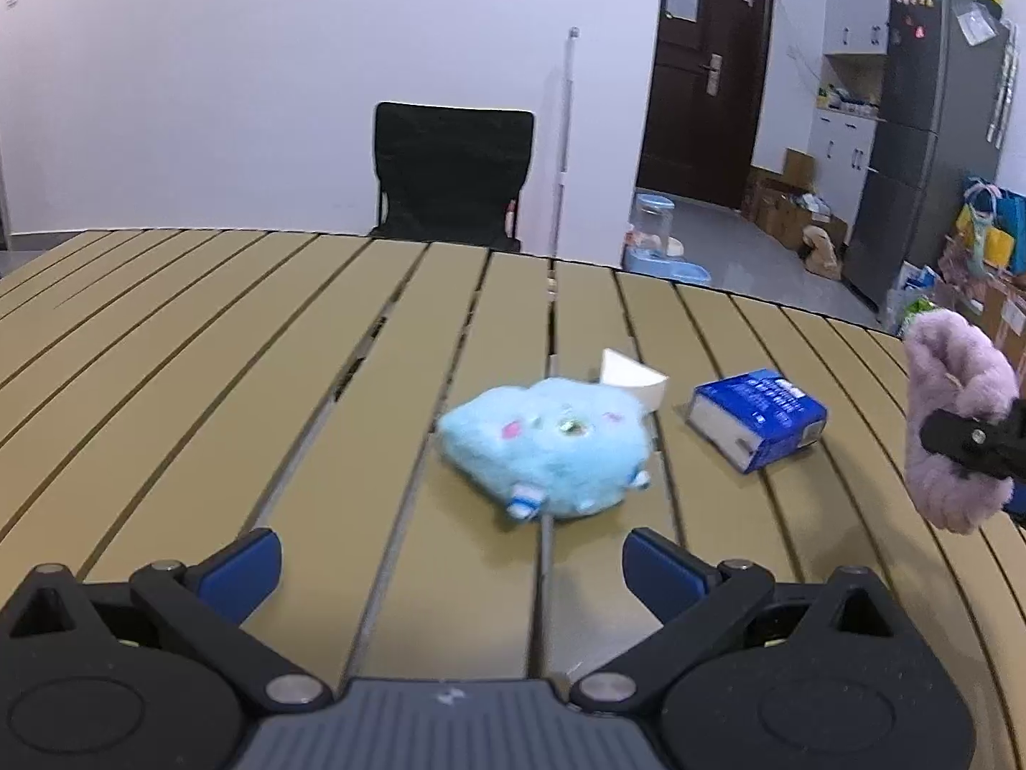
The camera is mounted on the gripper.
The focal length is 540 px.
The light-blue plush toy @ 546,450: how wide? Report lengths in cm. 8.3cm
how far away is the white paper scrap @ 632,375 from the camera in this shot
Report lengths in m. 0.287m
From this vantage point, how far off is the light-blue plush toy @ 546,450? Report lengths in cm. 20.1cm
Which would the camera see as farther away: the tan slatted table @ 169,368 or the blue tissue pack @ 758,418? the tan slatted table
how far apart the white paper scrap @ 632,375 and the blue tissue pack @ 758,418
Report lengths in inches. 2.9in
